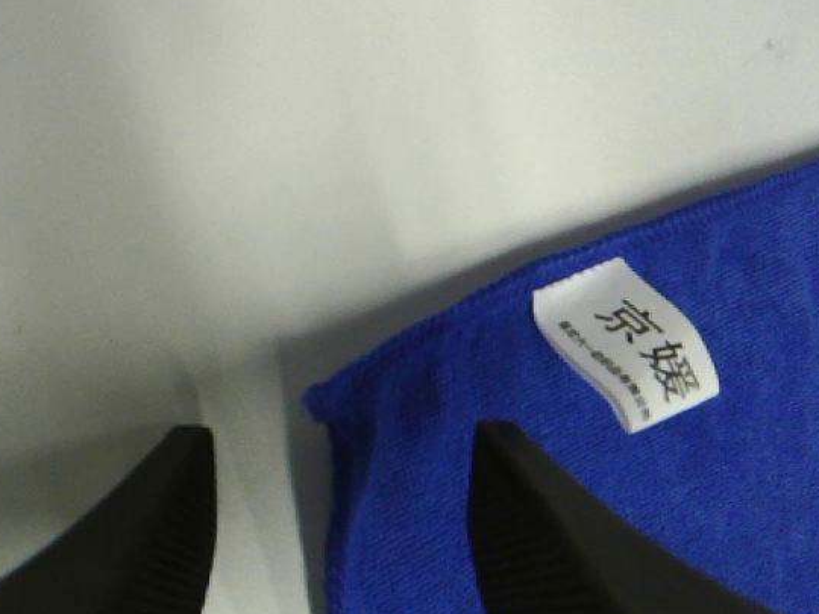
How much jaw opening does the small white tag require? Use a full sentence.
A gripper closing on the small white tag needs an opening of about 3.3 centimeters.

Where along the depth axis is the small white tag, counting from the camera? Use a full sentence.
The distance between the lens and the small white tag is 15.1 centimeters.

